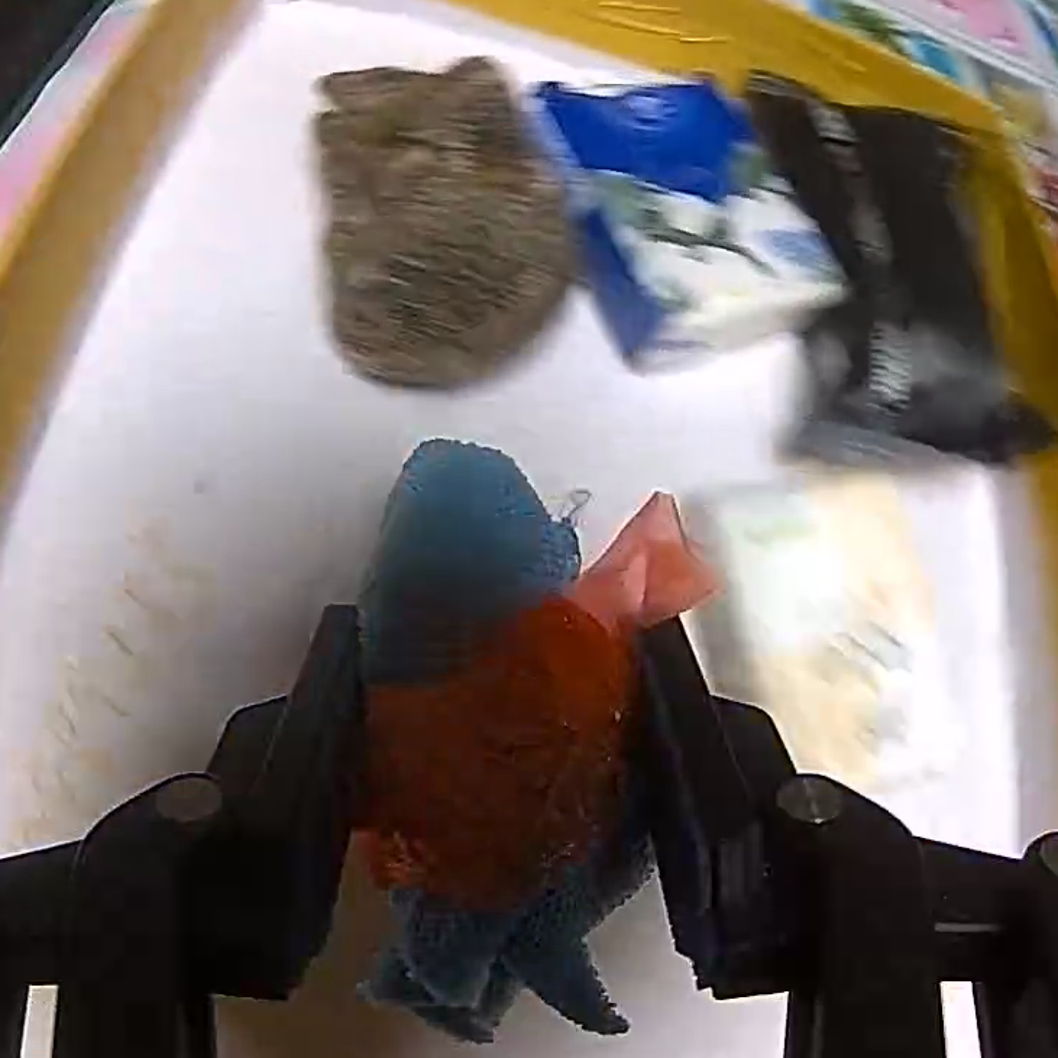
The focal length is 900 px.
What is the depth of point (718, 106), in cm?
21.7
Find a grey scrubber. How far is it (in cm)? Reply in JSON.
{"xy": [434, 235], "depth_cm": 18.5}
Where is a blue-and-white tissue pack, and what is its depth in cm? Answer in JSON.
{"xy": [688, 220], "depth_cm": 19.2}
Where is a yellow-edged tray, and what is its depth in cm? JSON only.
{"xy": [196, 495], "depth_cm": 15.6}
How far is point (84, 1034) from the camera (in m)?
0.05
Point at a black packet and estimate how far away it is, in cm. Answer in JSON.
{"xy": [905, 293], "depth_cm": 18.4}
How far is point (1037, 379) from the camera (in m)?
0.20
